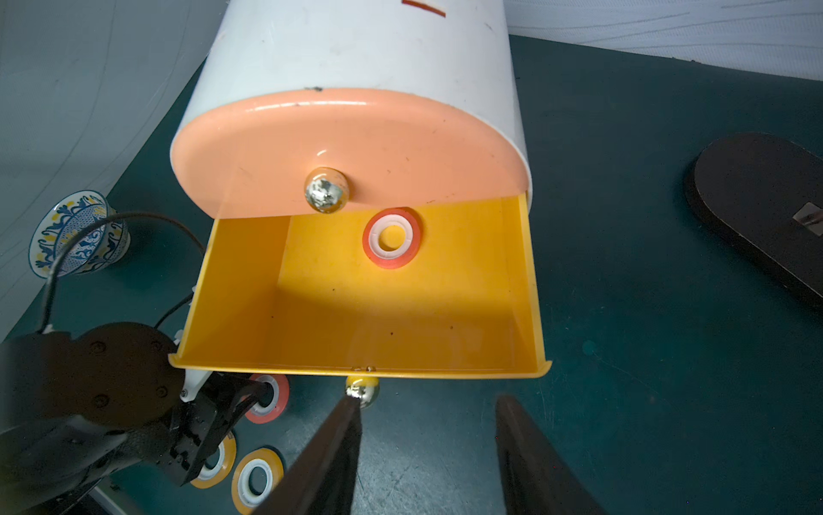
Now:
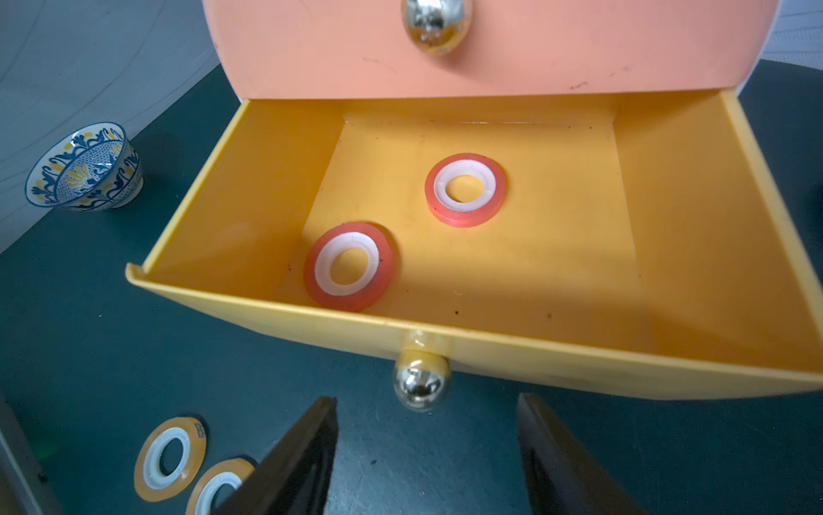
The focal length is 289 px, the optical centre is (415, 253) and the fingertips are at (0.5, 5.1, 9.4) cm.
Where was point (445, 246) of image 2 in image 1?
[381, 285]
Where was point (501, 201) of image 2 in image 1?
[418, 244]
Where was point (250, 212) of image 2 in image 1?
[235, 292]
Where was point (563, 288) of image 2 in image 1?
[459, 308]
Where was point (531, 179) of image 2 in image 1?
[439, 222]
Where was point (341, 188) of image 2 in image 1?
[301, 245]
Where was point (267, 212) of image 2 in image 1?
[247, 286]
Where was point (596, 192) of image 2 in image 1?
[480, 232]
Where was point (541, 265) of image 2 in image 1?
[447, 292]
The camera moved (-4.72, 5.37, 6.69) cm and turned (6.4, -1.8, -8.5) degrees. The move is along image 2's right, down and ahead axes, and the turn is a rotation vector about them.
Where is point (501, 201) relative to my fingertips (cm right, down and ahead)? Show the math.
Match in image 1: (418, 244)
Lens distortion: small
With the camera's turn undone = (418, 244) rotated by (-6.4, 1.8, 8.5) degrees = (426, 277)
Parallax in y = 277 - 201 = 76 px
Pixels from centre = 277 - 253 = 24 px
Depth = (focal length × move down - pixels from centre × move ahead) / parallax = (289 × 5.37 - 24 × 6.69) / 76 = (1551.93 - 160.56) / 76 = 1391.37 / 76 = 18.3 cm
Right of the camera ≈ 5.4 cm
Down from the camera ≈ -3.1 cm
From the fingertips = (right, down, depth) - fingertips = (5.4, -3.1, 18.3) - (0.5, 5.1, 9.4) = (4.9, -8.2, 8.9) cm
Is that point where the fingertips would close? no
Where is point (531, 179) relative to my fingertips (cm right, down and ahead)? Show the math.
Match in image 1: (439, 222)
Lens distortion: small
With the camera's turn undone = (439, 222) rotated by (-6.4, 1.8, 8.5) degrees = (450, 259)
Parallax in x = 450 - 531 = -81 px
Pixels from centre = 450 - 415 = 35 px
Depth = (focal length × move right - pixels from centre × move ahead) / parallax = (289 × (-4.72) - 35 × 6.69) / (-81) = (-1364.08 - 234.15) / (-81) = -1598.23 / (-81) = 19.7 cm
Right of the camera ≈ 7.8 cm
Down from the camera ≈ -4.7 cm
From the fingertips = (right, down, depth) - fingertips = (7.8, -4.7, 19.7) - (0.5, 5.1, 9.4) = (7.3, -9.8, 10.3) cm
Is that point where the fingertips would close? no
